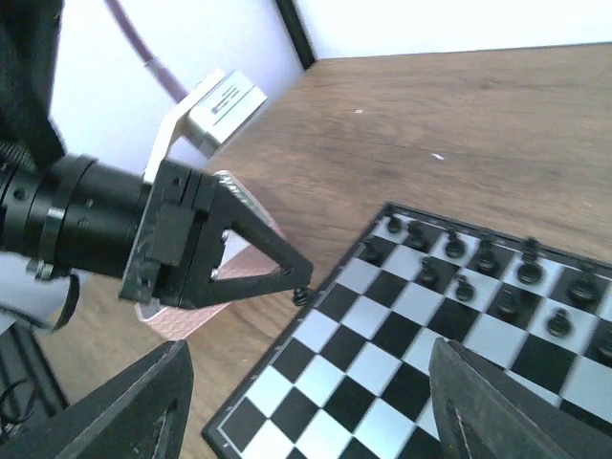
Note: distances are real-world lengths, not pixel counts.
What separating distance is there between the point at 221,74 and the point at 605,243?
31.9 cm

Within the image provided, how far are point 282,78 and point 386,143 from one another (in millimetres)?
414

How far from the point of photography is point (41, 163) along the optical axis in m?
0.168

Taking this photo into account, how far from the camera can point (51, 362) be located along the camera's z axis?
47.0 centimetres

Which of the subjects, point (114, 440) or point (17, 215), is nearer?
point (114, 440)

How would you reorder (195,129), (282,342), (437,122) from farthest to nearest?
1. (437,122)
2. (282,342)
3. (195,129)

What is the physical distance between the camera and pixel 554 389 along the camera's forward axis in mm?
233

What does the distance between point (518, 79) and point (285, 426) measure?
495mm

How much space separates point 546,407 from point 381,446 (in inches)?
8.74

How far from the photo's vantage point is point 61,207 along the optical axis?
0.549 ft

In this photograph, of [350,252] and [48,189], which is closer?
[48,189]

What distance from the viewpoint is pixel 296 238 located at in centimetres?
44.4

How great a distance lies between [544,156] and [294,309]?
0.301 meters

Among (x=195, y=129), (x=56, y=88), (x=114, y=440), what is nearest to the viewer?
(x=114, y=440)

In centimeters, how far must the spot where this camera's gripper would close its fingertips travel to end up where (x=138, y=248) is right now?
10.0

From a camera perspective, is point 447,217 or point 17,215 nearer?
point 17,215

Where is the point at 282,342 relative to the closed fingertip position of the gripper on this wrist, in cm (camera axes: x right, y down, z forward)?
(-2.1, 6.8, 24.1)

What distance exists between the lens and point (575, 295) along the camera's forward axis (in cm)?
26.2

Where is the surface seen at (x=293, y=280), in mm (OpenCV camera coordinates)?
(-7, 31, 225)

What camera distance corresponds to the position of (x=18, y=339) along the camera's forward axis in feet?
1.739

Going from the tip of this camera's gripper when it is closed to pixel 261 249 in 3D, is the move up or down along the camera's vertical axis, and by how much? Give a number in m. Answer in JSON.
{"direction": "up", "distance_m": 0.023}

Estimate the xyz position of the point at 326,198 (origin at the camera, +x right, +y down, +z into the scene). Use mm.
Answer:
(28, -39, 471)

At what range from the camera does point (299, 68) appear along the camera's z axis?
84.1cm

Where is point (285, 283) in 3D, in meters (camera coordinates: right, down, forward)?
(-0.011, 0.032, 0.223)

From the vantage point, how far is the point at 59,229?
16.9 centimetres

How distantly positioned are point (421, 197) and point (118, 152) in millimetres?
493

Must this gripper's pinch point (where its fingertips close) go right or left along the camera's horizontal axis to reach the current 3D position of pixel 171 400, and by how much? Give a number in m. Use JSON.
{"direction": "left", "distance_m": 0.031}
